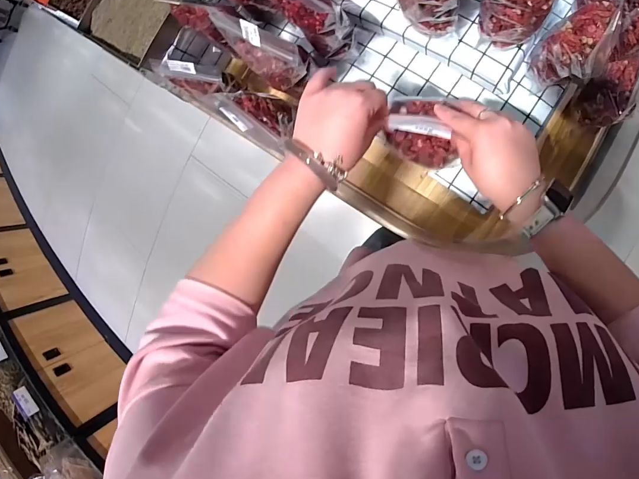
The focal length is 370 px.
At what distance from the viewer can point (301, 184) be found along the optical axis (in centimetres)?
31.5

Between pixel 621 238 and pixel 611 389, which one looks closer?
pixel 611 389

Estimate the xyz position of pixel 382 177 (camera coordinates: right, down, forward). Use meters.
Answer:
(0.111, -0.111, 0.643)

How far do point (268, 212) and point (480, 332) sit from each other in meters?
0.200

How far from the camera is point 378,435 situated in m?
0.158

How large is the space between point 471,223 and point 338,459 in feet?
1.717

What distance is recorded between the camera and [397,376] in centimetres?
18.3

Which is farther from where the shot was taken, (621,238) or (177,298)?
(621,238)

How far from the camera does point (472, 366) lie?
0.562 feet

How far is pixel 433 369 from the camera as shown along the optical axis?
0.175 m

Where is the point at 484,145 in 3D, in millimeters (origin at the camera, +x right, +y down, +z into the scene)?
(138, -82, 282)

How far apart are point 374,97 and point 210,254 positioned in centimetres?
20.6

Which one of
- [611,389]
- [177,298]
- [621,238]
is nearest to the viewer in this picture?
[611,389]

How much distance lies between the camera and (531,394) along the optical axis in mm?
169

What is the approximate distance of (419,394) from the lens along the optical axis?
16.9 cm

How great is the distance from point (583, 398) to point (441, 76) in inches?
19.68

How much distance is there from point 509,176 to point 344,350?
0.209 metres

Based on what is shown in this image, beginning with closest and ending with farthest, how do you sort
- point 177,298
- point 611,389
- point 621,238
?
point 611,389, point 177,298, point 621,238

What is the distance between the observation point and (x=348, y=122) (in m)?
0.304

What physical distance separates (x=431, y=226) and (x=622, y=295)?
39.5cm

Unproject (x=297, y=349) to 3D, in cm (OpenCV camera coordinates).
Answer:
(-1.4, 6.3, 20.7)

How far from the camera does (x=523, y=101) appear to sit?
1.523ft
